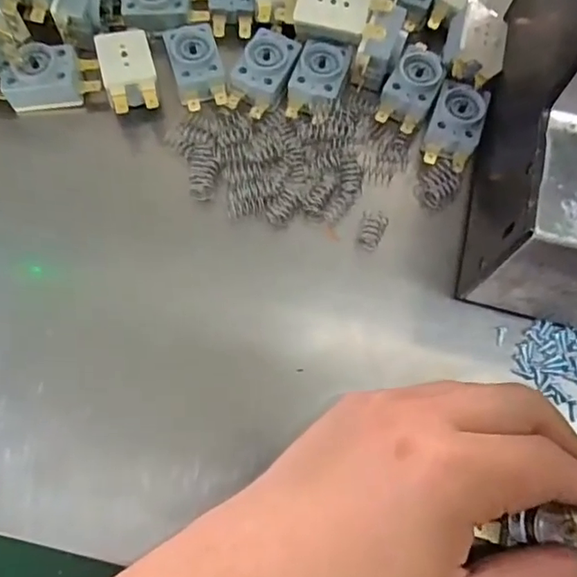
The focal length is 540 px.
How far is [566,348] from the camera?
257 mm

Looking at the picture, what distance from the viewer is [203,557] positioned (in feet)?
0.60

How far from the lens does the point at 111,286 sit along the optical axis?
1.180 ft

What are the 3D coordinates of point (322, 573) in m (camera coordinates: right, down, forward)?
(0.011, 0.088, 0.168)

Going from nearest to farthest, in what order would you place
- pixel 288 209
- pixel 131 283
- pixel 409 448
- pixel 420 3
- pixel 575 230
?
pixel 409 448 < pixel 575 230 < pixel 288 209 < pixel 420 3 < pixel 131 283

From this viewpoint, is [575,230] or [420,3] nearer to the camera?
[575,230]

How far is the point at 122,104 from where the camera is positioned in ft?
0.91

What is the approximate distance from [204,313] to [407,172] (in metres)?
0.17

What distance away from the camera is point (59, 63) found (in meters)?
0.28

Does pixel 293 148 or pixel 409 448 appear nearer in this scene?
pixel 409 448

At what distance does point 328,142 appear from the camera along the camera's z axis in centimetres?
28.2

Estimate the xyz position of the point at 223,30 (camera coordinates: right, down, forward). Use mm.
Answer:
(-37, -149, 313)

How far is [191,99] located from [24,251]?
14.2 centimetres

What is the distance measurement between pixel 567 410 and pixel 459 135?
144mm

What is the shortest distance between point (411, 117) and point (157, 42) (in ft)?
0.48

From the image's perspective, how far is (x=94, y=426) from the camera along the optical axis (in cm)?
37.7

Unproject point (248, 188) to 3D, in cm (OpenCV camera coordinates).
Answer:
(-2.0, -5.1, 27.5)

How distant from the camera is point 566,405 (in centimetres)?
24.8

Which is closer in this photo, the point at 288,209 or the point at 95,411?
the point at 288,209

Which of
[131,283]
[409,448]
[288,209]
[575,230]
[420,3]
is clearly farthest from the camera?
[131,283]

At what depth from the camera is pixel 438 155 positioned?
28.2 centimetres

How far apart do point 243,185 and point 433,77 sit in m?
0.12

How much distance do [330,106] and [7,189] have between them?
19.1 centimetres
